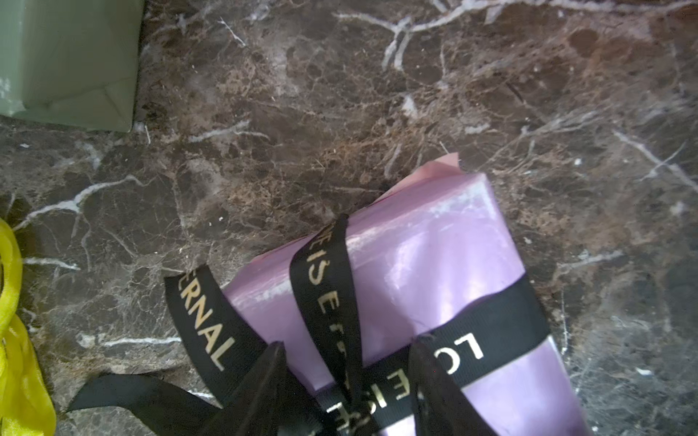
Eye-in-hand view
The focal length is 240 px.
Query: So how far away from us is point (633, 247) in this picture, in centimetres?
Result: I'd estimate 16.1 cm.
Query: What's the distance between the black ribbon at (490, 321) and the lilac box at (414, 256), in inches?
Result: 1.5 in
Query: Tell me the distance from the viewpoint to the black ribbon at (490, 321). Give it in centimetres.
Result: It's roughly 9.4 cm from the lens.
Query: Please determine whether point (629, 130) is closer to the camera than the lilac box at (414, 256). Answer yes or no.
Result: no
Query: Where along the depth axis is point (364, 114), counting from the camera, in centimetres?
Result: Roughly 16.8 cm.
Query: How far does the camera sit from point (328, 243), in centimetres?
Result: 9.8 cm, roughly.
